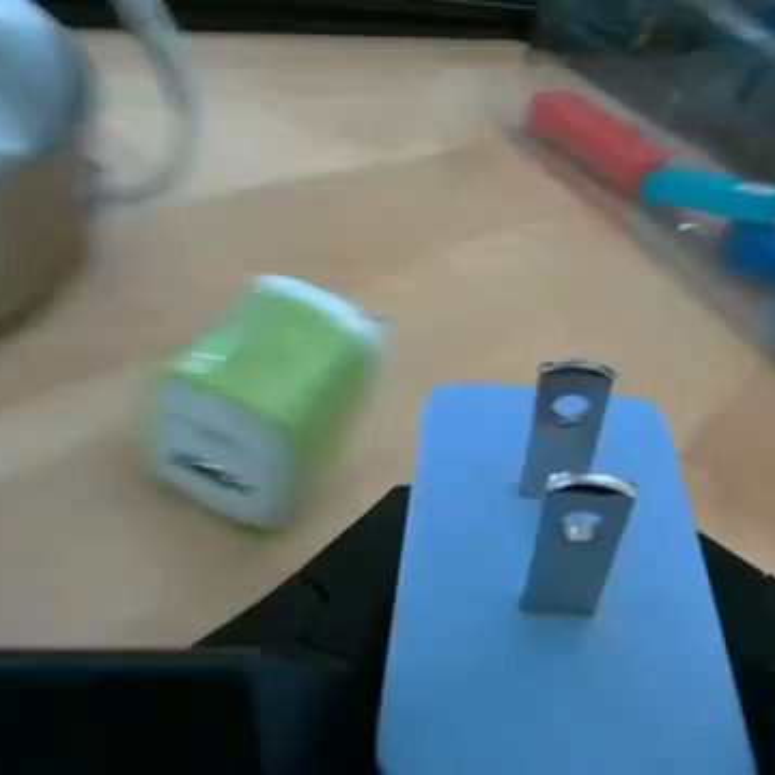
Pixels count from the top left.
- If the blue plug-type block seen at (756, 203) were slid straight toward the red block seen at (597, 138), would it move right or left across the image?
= left
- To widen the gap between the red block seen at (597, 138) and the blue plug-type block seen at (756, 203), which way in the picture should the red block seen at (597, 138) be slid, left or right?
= left
